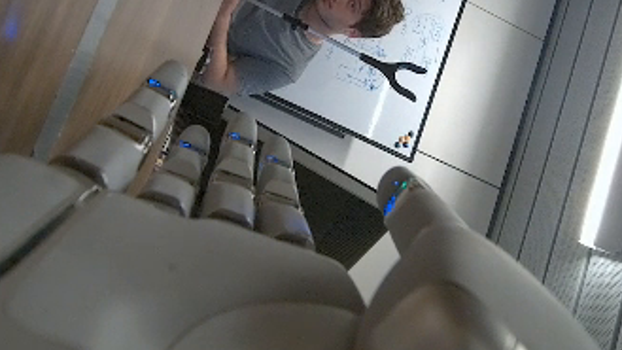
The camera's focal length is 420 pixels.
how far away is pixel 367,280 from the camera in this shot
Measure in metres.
2.341 metres
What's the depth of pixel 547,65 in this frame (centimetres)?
236.9 centimetres
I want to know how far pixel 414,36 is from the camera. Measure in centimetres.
206.6 centimetres
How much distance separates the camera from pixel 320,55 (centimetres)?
198.5 centimetres
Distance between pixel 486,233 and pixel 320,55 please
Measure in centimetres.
134.7 centimetres
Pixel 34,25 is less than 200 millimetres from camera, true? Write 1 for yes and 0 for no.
1
